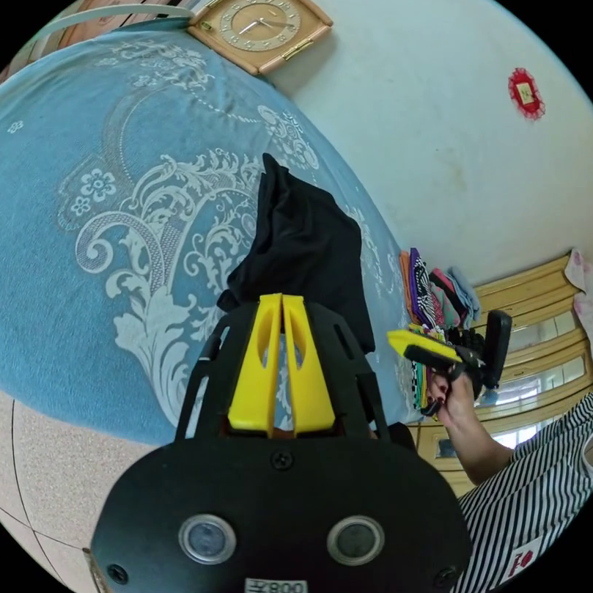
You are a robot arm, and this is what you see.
<question>From where this photo was taken, how far away is the point at (168, 390)?
[A] 31.8 centimeters [B] 11.0 centimeters [C] 18.7 centimeters</question>
<answer>C</answer>
<question>From where this photo was taken, how far away is the point at (432, 327)?
[A] 131.0 centimeters [B] 85.7 centimeters</question>
<answer>A</answer>
<question>From where this photo was taken, how far away is the point at (185, 454)?
[A] 8.9 centimeters [B] 1.0 centimeters [C] 4.3 centimeters [D] 2.0 centimeters</question>
<answer>C</answer>
<question>From where this photo was taken, how far away is the point at (166, 328)?
[A] 12.7 centimeters [B] 21.0 centimeters</question>
<answer>B</answer>
<question>From where this photo was taken, how far away is the point at (364, 448)?
[A] 4.9 centimeters [B] 2.6 centimeters</question>
<answer>A</answer>
<question>From where this photo was taken, how far away is the point at (260, 205)?
[A] 19.0 centimeters [B] 39.7 centimeters [C] 9.1 centimeters [D] 4.4 centimeters</question>
<answer>B</answer>
<question>How far is the point at (460, 275) from where the picture was taken?
[A] 273.2 centimeters [B] 176.3 centimeters</question>
<answer>B</answer>
<question>Can you measure the point at (432, 327) to the point at (185, 454)?
[A] 163.8 centimeters [B] 302.6 centimeters [C] 558.9 centimeters</question>
<answer>A</answer>
